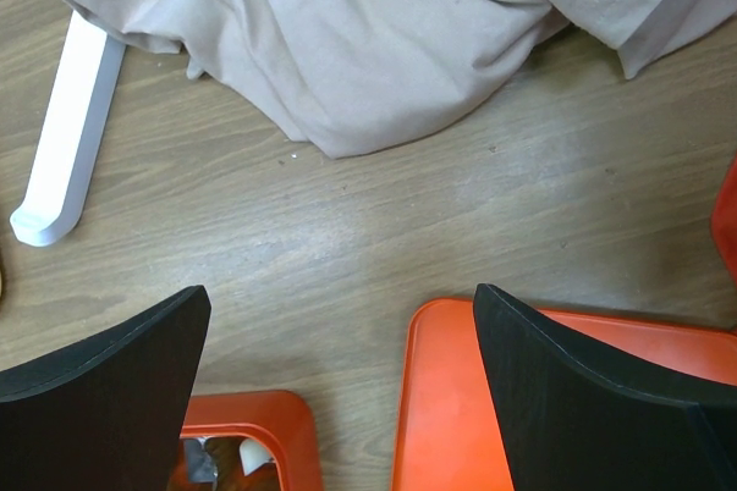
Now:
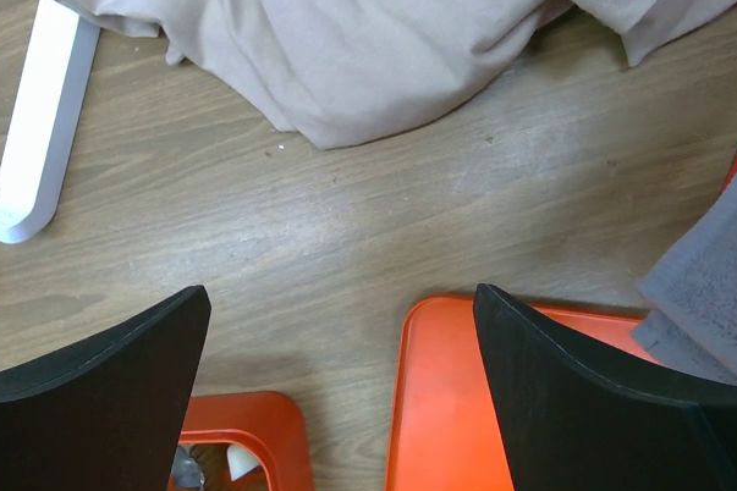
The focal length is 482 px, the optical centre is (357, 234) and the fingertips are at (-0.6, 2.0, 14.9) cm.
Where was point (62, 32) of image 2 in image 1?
[91, 49]
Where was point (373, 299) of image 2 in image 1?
[380, 302]
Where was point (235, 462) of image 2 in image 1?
[247, 457]
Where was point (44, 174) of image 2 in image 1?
[71, 181]
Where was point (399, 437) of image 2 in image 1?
[405, 436]
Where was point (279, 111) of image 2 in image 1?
[292, 122]
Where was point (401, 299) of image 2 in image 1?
[408, 302]
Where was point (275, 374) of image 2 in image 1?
[287, 373]
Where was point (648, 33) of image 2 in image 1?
[642, 48]
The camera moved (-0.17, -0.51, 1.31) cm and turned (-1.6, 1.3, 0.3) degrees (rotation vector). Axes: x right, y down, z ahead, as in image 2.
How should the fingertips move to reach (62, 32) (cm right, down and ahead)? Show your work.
Match in image 1: (91, 49)
Lens distortion: small
Without the rotation = (91, 49) rotated by (1.6, -1.3, -0.3) degrees = (72, 32)
Shift in x = 72 - 62 = 10 px
Pixels from centre = 72 - 357 = -285 px
Depth = (focal length · move right - pixels from centre · move ahead) / shift = (482 · (-0.17) - (-285) · 1.31) / 10 = (-81.94 - (-373.35)) / 10 = 291.41 / 10 = 29.1 cm
Right of the camera ≈ -18.1 cm
Down from the camera ≈ -12.4 cm
Offset = (right, down, depth) - fingertips = (-18.1, -12.4, 29.1) - (-0.6, 2.0, 14.9) = (-17.5, -14.4, 14.2) cm
Would closing now pinch that exact spot? no
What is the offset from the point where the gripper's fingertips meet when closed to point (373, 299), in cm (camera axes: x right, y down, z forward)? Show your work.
Match in image 1: (380, 302)
Lens distortion: small
Without the rotation = (380, 302) rotated by (1.6, -1.3, -0.3) degrees = (369, 288)
Shift in y = 288 - 299 = -11 px
Pixels from centre = 288 - 234 = 54 px
Depth = (focal length · move down - pixels from centre · move ahead) / shift = (482 · (-0.51) - 54 · 1.31) / (-11) = (-245.82 - 70.74) / (-11) = -316.56 / (-11) = 28.8 cm
Right of the camera = (x - centre x) · depth / focal length = (373 - 357) · 28.8 / 482 = 1.0 cm
Down from the camera = (y - centre y) · depth / focal length = (299 - 234) · 28.8 / 482 = 3.9 cm
Offset = (right, down, depth) - fingertips = (1.0, 3.9, 28.8) - (-0.6, 2.0, 14.9) = (1.6, 1.9, 13.9) cm
Would closing now pinch that exact spot? no
